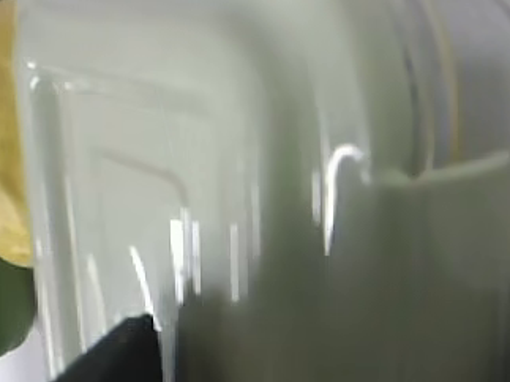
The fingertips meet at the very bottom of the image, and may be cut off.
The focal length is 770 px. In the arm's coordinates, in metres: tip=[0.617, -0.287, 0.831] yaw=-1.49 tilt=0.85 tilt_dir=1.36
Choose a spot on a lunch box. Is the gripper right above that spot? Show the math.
Lunch box: pixel (278, 261)
Spot straight below the gripper: (351, 364)
Gap right in the picture ≈ 0.008 m (measured in the arm's xy plane; from this camera angle, the point appears left of the landing spot)
Gap up in the picture ≈ 0.022 m
Picture right, in the arm's axes = (cos(yaw), sin(yaw)) = (cos(-1.49), sin(-1.49)) = (0.081, -0.997)
Picture up, in the arm's axes = (-sin(yaw), cos(yaw)) = (0.997, 0.081)
Move = gap right × picture right + gap up × picture up = 0.008 × (0.081, -0.997) + 0.022 × (0.997, 0.081) = (0.023, -0.006) m
Goal = tip + move = (0.617, -0.287) + (0.023, -0.006) = (0.640, -0.293) m
Length of the move = √(0.023² + (-0.006)²) = 0.024 m
Lined up (within 0.02 m)? 0.024 ≥ 0.02, so no
